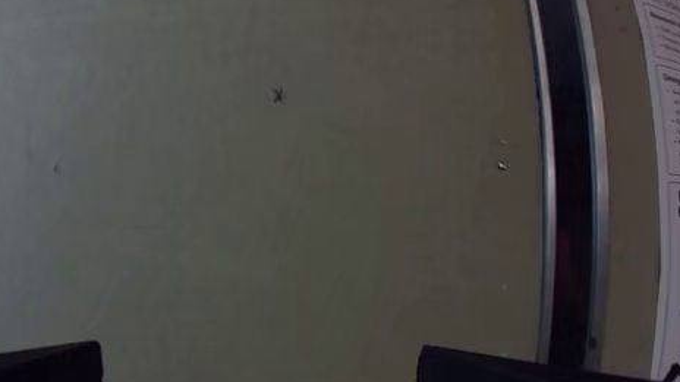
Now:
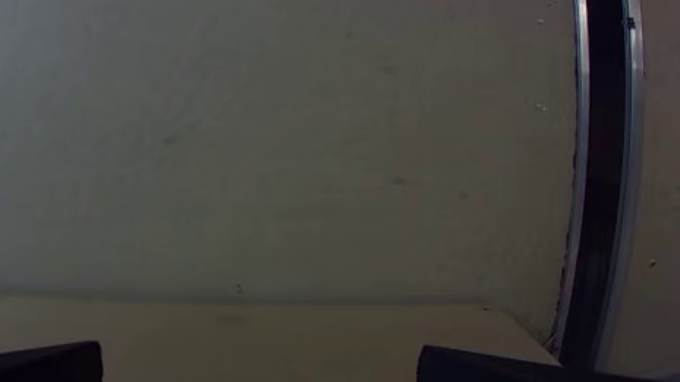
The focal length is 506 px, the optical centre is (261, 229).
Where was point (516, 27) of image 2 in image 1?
hidden
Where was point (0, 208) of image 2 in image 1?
out of view
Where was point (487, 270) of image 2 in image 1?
out of view
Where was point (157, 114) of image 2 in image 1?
out of view
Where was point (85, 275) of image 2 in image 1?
out of view
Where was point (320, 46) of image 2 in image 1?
out of view
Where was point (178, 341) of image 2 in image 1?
out of view
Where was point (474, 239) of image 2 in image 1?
out of view
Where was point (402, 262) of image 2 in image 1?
out of view
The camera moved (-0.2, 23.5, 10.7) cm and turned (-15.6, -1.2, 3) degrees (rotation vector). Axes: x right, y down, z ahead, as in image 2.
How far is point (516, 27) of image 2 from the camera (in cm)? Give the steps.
In image 1: hidden, so can't triangulate
Depth by eye: about 50.6 cm
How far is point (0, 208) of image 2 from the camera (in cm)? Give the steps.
In image 1: out of view, so can't triangulate
Depth by eye: about 57.5 cm
